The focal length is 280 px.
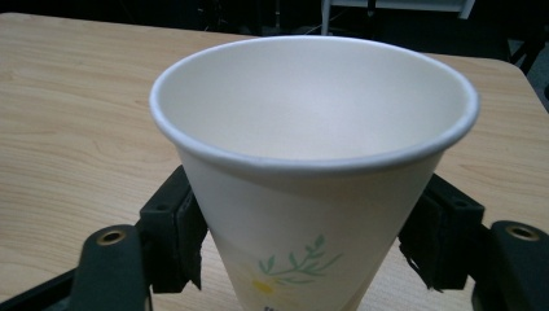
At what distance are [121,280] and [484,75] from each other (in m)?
0.370

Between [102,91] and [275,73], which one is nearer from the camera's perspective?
[275,73]

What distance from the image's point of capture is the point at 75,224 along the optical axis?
0.182 m

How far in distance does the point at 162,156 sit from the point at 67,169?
7.3cm

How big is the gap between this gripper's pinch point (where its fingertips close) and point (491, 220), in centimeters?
14.7

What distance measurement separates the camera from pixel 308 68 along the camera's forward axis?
0.092 metres

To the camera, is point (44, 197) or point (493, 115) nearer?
point (44, 197)

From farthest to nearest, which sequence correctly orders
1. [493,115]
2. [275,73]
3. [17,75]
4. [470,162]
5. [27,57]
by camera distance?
[27,57] → [17,75] → [493,115] → [470,162] → [275,73]

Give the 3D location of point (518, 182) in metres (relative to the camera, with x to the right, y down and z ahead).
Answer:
(0.172, 0.019, 0.197)

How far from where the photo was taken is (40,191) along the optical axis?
203 millimetres

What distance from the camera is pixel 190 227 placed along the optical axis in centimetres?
7.4

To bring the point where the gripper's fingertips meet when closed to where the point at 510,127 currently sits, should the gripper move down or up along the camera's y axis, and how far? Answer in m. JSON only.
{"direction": "up", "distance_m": 0.030}

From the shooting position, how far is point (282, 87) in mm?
94

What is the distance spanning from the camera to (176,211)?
0.229ft

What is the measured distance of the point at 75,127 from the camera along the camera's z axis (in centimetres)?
25.6

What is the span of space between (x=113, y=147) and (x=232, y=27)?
6.072 feet

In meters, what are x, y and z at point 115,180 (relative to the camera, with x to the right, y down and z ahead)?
(-0.117, 0.019, 0.208)

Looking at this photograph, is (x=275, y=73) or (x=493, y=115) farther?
(x=493, y=115)

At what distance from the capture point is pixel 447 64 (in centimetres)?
31.9

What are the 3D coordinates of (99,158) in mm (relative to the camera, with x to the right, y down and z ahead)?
(-141, 3, 226)

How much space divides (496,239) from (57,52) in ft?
1.607

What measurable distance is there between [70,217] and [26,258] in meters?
0.031

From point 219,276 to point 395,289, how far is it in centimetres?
9.6

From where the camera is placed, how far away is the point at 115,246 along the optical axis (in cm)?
6.1

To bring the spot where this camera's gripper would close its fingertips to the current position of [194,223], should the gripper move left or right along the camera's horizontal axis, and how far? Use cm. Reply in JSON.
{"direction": "left", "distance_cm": 3.0}

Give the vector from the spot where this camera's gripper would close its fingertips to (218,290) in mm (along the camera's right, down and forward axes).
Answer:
(-39, 66, 37)

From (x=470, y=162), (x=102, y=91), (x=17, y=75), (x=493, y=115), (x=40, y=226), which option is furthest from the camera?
(x=17, y=75)
